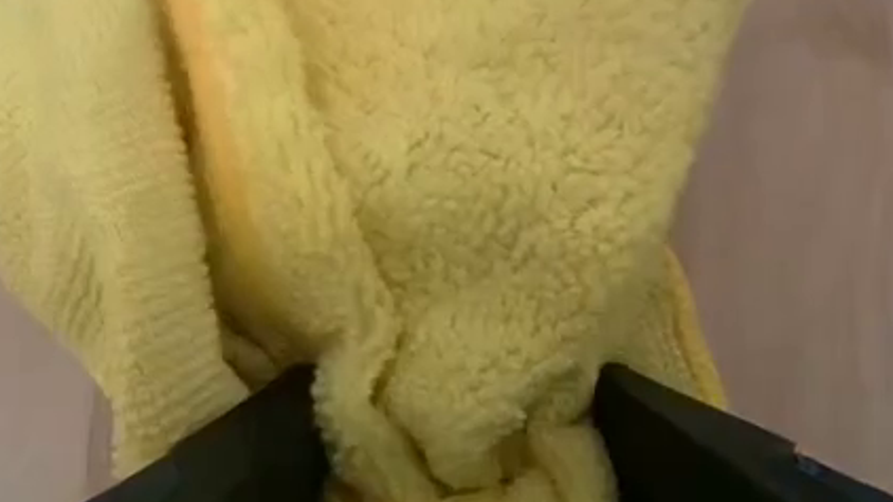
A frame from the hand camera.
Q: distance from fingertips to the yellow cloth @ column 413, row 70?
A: Approximately 2.1 in.
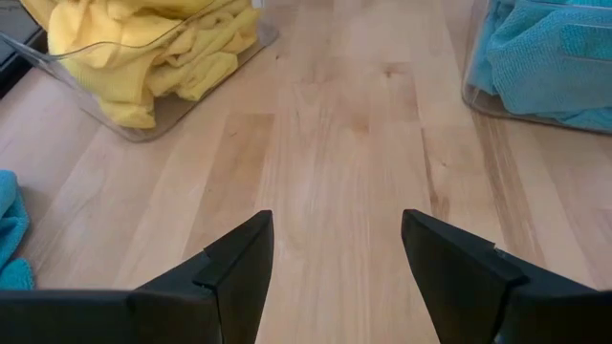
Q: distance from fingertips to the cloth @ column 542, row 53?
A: Approximately 8.5 in.
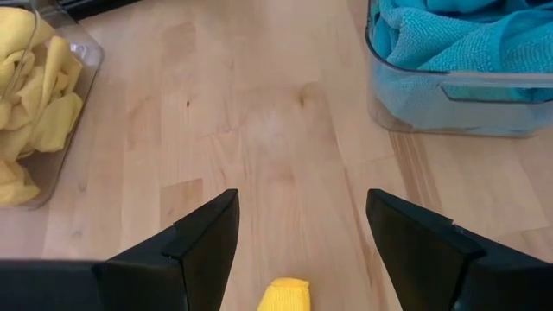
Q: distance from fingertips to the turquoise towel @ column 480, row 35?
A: Approximately 5.7 in.
